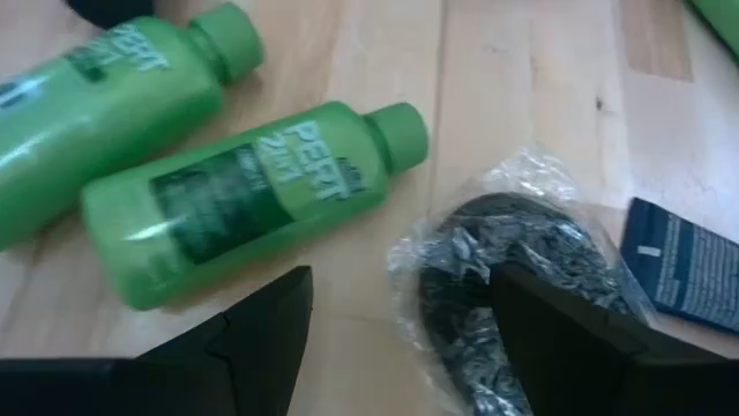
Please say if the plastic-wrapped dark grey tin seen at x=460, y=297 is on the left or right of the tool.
right

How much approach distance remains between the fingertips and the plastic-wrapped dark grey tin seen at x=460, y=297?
about 0.5 in

